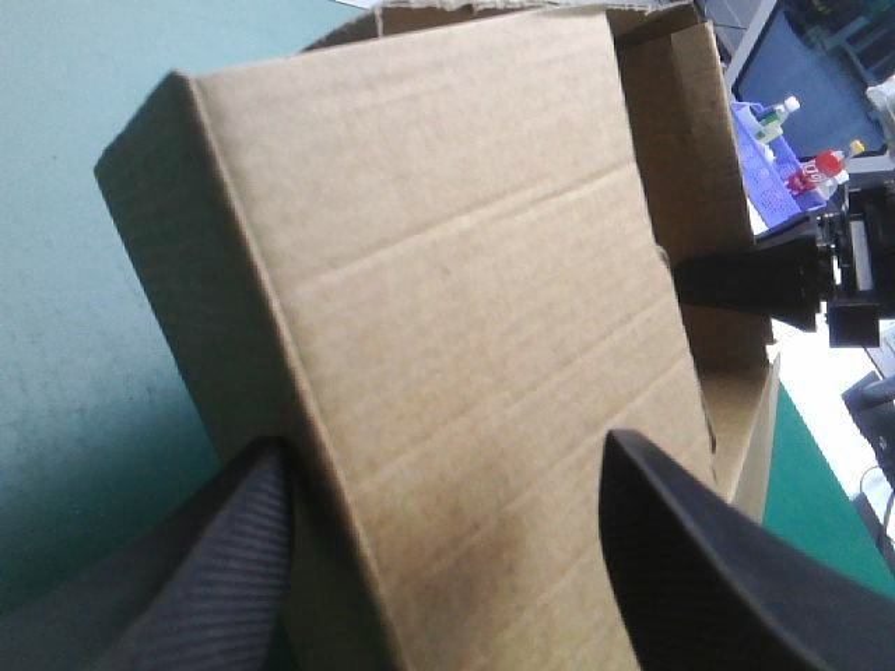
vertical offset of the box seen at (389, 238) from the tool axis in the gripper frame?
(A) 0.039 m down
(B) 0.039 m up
B
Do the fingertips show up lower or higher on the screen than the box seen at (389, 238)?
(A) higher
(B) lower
B
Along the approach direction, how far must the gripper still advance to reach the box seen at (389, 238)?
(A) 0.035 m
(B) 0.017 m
B
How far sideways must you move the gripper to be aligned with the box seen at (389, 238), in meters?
0.011 m left
